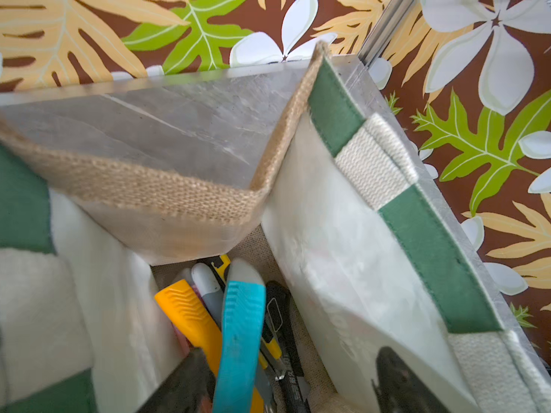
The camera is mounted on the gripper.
To get my fingers lined up with the yellow cutter seen at (186, 309), which way and how far do I move sideways, in metres?
Left by 0.097m

Am I, at my fingertips, closer than 0.1m to the black cutter seen at (291, 372)? Yes or no?
No

gripper pushed 0.24m where it points... still short of the yellow cutter seen at (186, 309)? Yes or no?
No

